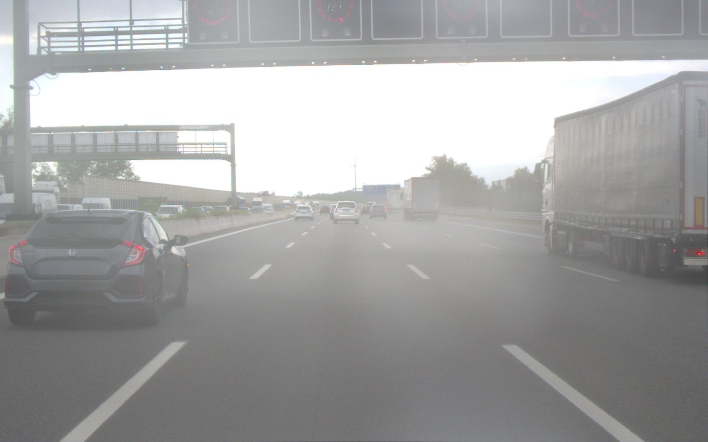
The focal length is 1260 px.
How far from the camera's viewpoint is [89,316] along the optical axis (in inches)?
514

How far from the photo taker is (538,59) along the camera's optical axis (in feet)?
123

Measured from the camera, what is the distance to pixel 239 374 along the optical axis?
1146 cm

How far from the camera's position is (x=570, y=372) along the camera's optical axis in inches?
453

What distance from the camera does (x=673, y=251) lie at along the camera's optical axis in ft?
74.2

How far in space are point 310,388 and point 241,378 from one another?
831 mm

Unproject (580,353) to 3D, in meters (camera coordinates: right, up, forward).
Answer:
(2.36, -1.41, 13.04)

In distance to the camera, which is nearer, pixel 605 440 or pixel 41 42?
pixel 605 440

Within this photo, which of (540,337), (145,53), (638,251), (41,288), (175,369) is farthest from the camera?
(145,53)

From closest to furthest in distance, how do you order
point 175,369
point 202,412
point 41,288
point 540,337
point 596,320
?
point 202,412 → point 175,369 → point 41,288 → point 540,337 → point 596,320

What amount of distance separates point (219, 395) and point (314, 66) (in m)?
28.4

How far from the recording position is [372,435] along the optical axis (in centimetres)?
837

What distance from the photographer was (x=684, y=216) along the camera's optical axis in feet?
74.3

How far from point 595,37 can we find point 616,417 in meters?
28.1

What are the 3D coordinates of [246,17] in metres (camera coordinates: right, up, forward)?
(-2.99, 5.62, 35.93)

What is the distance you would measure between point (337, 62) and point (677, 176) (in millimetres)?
14145

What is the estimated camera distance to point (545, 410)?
9.42 meters

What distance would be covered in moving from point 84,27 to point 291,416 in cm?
3018

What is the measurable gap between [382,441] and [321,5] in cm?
2867

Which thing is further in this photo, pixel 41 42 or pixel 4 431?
pixel 41 42

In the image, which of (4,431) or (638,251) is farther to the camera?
(638,251)

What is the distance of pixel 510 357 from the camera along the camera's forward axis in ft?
41.4

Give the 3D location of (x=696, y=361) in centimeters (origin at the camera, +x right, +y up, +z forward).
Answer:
(343, -144, 1260)
